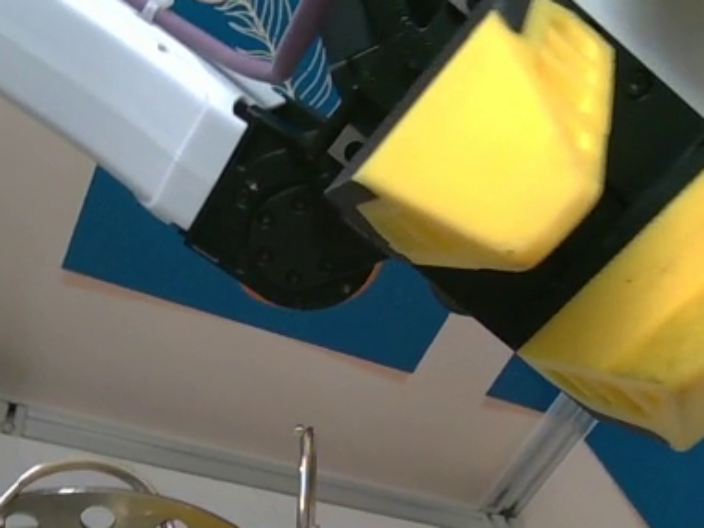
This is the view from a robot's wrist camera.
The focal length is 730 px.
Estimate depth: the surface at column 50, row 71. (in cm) 25.8 cm
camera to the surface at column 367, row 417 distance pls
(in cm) 88.4 cm
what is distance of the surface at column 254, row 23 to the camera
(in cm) 63.4 cm
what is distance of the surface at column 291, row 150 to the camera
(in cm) 24.8 cm
